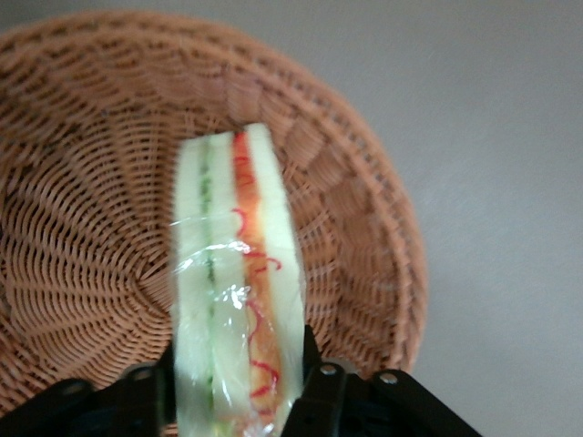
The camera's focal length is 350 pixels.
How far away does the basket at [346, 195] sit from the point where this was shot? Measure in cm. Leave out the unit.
19.6
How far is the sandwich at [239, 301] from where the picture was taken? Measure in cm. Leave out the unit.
13.4
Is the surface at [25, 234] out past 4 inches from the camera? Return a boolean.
True
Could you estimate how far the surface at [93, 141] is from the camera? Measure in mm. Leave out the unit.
198
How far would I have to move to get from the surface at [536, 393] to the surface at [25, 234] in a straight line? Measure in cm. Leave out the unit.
36.9
